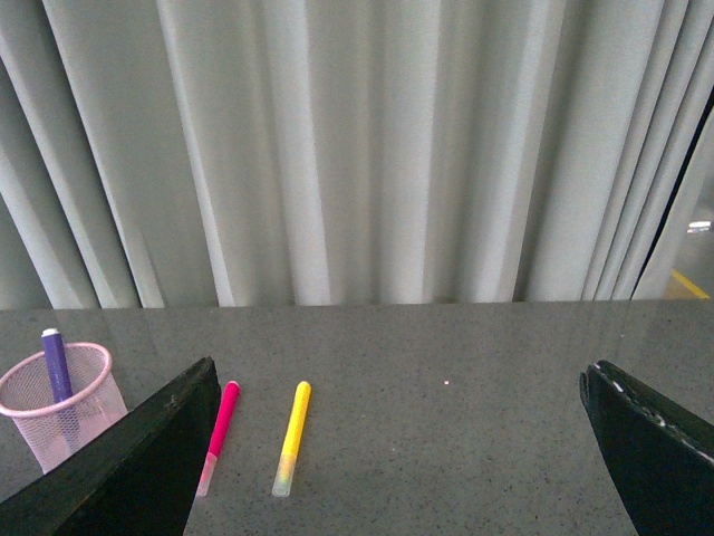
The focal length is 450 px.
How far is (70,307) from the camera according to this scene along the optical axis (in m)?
0.673

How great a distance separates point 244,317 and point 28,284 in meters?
0.353

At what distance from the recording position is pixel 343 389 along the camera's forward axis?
1.662 ft

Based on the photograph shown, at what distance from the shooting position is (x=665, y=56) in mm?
468

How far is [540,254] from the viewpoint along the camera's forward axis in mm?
643

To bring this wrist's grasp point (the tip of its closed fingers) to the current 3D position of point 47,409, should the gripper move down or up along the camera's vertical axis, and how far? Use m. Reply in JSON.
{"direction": "down", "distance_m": 0.082}

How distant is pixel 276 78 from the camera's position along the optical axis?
539 millimetres

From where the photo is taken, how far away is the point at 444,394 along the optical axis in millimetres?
494

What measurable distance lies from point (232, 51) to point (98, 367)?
385mm

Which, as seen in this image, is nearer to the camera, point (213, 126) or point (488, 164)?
point (213, 126)

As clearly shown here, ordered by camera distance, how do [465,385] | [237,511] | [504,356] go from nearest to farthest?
1. [237,511]
2. [465,385]
3. [504,356]

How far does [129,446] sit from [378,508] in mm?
357

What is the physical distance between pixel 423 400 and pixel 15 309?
0.637 meters

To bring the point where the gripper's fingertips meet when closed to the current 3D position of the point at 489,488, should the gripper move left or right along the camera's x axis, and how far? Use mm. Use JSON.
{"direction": "right", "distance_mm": 109}

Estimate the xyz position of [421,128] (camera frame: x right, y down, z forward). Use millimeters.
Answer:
(78, -176, 541)

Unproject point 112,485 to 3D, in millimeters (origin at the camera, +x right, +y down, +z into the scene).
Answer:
(-36, 31, 65)

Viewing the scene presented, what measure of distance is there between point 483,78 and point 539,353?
350mm

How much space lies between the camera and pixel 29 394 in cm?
38.8

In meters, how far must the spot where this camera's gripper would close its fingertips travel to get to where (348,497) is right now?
0.336

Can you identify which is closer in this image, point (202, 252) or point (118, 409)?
point (118, 409)

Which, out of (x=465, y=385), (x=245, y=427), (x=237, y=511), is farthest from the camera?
(x=465, y=385)

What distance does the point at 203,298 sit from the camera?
72.1 cm

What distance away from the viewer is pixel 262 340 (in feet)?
1.956

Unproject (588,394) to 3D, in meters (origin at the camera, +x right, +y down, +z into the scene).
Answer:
(0.051, 0.027, 0.098)

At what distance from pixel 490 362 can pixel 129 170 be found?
516 millimetres

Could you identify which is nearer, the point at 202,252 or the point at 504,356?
the point at 504,356

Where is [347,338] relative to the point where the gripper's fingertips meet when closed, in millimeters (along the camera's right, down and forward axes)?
(-21, 65, 493)
